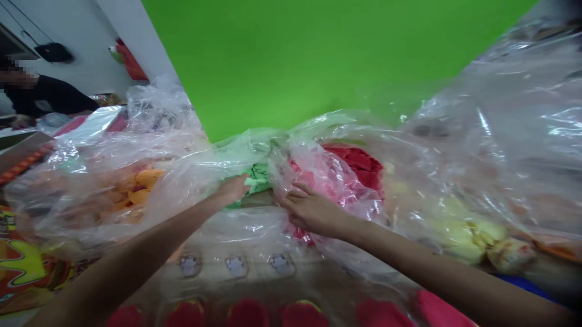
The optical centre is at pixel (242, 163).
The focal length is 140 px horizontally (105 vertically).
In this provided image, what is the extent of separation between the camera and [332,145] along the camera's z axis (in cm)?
43.1

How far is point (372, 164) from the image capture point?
37.5cm

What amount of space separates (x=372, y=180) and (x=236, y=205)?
345mm

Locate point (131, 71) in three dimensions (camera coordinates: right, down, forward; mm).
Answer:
(-924, -1022, 1184)

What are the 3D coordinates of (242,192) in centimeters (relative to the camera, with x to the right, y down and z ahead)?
(0.0, 8.9, 32.5)

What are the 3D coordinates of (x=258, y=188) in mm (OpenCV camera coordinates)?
(47, 93, 405)

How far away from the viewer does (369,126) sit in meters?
0.287

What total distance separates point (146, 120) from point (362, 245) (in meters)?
0.797

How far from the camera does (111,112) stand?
0.638m

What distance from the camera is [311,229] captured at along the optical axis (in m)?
0.220

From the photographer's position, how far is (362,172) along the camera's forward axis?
0.351 metres

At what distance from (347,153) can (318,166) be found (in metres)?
0.196

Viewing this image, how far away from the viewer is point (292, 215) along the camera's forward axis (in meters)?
0.247

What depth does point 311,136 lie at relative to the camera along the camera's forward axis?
0.934ft

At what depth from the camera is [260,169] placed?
43.7cm
